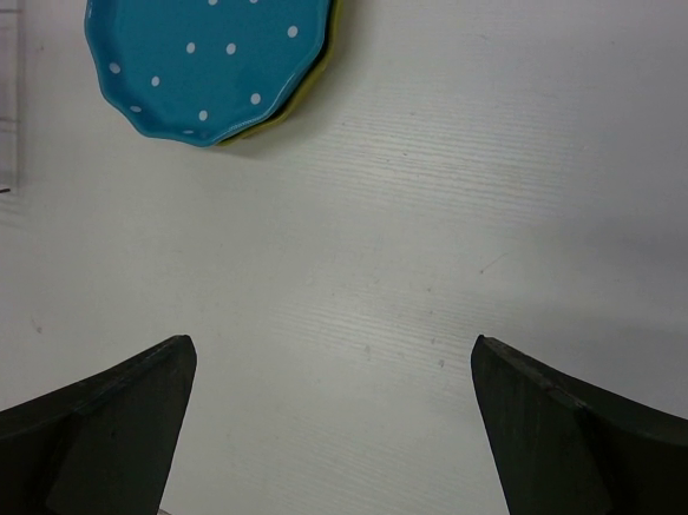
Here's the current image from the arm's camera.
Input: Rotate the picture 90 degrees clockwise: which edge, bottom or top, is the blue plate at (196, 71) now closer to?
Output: Top.
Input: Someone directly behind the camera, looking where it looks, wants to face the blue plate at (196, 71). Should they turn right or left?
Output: Left.
